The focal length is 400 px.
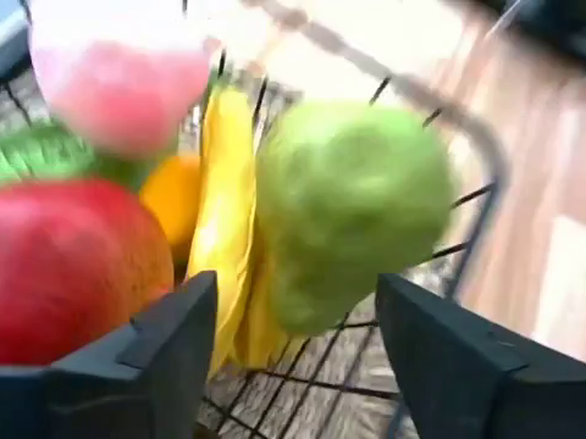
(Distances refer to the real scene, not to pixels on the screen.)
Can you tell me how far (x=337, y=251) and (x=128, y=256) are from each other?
0.186 ft

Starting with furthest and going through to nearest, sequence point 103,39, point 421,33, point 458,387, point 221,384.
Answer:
1. point 421,33
2. point 221,384
3. point 103,39
4. point 458,387

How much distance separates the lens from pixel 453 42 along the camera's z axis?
36.5 centimetres

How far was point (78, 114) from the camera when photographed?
5.28 inches

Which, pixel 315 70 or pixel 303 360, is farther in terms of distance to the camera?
pixel 315 70

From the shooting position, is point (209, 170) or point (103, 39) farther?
point (209, 170)

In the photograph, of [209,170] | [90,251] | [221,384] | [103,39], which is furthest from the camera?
[221,384]

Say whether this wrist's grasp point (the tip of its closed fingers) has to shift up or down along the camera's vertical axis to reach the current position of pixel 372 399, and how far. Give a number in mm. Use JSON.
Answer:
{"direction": "down", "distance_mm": 83}

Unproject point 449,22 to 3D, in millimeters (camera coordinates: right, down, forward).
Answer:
(145, -183, 375)

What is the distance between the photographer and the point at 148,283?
0.111 m

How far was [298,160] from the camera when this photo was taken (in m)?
0.109

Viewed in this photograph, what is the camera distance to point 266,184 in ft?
0.398

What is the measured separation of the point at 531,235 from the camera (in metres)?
0.300

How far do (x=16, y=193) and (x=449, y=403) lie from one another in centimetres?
10.5

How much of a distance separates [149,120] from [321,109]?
0.068m

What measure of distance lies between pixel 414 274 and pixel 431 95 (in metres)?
0.161

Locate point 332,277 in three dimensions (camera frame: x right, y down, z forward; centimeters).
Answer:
(1.2, 1.8, 12.2)

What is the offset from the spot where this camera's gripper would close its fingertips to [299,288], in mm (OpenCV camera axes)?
(-1, 3, 24)

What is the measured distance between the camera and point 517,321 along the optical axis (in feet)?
0.886

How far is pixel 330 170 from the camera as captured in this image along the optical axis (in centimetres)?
10.4

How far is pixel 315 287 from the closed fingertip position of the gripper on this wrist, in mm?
20

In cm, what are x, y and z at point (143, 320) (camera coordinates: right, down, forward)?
(-2.8, 1.9, 7.2)

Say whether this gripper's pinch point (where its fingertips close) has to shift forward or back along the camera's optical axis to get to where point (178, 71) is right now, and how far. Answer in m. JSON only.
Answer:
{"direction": "forward", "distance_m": 0.038}

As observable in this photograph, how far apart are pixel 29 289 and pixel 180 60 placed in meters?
0.101

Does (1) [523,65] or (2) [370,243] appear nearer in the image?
(2) [370,243]

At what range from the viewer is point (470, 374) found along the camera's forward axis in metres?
0.068

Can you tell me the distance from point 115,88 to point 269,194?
0.224 feet
